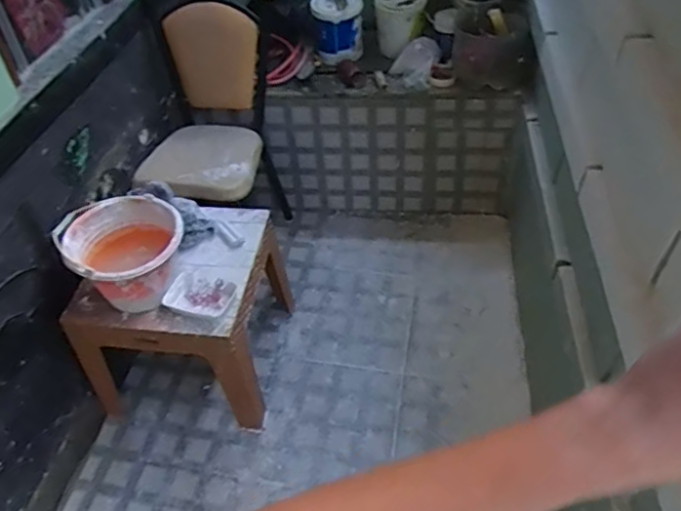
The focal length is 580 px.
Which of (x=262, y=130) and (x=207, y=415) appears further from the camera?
(x=262, y=130)

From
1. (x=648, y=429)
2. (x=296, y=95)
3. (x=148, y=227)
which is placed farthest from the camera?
(x=296, y=95)

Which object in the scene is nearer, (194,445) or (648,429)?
(648,429)

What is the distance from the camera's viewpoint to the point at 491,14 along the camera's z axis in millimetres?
1800

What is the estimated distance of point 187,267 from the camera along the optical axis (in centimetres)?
150.8

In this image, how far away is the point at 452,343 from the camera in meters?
1.869

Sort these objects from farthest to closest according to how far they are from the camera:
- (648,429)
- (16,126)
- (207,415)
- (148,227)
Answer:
(207,415) → (148,227) → (16,126) → (648,429)

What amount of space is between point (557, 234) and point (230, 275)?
2.721ft

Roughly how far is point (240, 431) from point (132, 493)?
32.3 cm

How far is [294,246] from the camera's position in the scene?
2207 millimetres

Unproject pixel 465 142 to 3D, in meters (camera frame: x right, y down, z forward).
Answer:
(0.445, -0.400, 2.055)

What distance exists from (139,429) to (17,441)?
0.359 meters

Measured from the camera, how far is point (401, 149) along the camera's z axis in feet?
6.830

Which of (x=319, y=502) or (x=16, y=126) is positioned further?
(x=16, y=126)

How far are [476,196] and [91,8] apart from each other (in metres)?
1.413

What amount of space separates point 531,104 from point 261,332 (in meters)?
1.146

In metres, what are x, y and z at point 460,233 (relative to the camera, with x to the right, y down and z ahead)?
(0.466, -0.085, 2.252)

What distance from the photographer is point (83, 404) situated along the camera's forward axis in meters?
1.624

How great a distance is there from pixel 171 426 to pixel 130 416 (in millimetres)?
197

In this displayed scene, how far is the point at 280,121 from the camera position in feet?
6.570

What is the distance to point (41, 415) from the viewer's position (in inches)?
56.65

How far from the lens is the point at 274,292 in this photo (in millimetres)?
1992

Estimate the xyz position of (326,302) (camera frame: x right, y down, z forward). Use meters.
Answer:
(-0.049, 0.162, 2.001)
